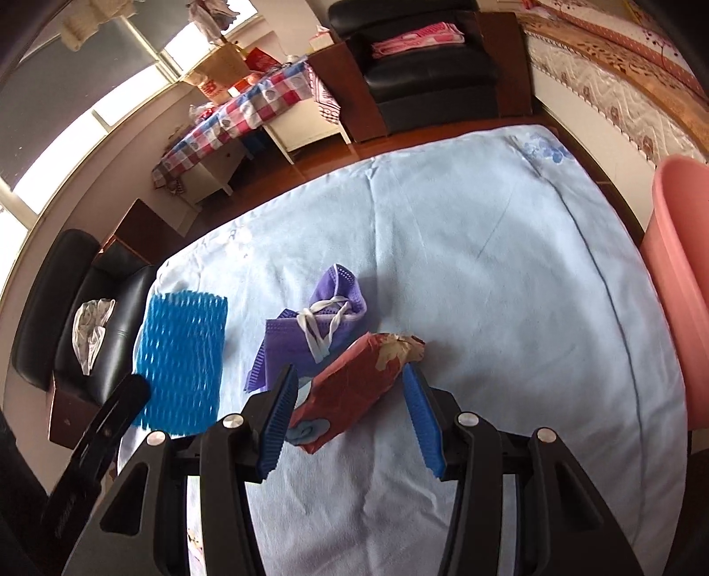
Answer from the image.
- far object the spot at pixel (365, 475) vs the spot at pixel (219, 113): the spot at pixel (219, 113)
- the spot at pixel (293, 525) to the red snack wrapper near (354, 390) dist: 99 mm
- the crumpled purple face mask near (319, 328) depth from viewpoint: 155 mm
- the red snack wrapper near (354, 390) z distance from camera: 128 mm
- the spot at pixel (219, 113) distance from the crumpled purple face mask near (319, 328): 1508 mm
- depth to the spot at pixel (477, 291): 146 mm
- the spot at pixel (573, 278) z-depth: 118 mm
